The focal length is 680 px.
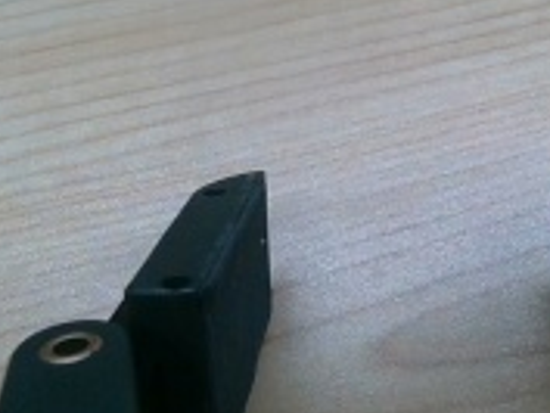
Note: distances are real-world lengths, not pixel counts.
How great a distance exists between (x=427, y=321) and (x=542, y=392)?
25 mm

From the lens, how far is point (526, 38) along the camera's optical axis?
15.5cm

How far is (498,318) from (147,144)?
83 millimetres

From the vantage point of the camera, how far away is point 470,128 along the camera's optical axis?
14.6 centimetres

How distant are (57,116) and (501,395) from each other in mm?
111

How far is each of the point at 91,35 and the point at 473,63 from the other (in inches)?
3.56

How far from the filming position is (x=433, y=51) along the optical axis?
155mm

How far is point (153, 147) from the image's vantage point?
0.494ft

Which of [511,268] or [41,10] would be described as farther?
[41,10]

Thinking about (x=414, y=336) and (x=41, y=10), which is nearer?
(x=414, y=336)

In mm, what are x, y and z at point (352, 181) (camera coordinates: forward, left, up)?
(143, -17, 5)

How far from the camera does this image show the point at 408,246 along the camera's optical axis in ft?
0.447

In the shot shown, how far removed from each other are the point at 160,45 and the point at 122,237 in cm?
4.9

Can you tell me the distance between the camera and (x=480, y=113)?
0.484 ft

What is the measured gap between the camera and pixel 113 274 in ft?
0.456

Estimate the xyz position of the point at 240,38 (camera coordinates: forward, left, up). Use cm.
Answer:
(16.1, 0.8, 4.0)

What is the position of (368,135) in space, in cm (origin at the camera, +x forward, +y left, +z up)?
(14.8, -2.1, 1.6)

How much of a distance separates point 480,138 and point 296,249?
0.157 feet

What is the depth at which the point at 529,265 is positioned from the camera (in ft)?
0.434

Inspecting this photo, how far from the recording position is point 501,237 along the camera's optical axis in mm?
135
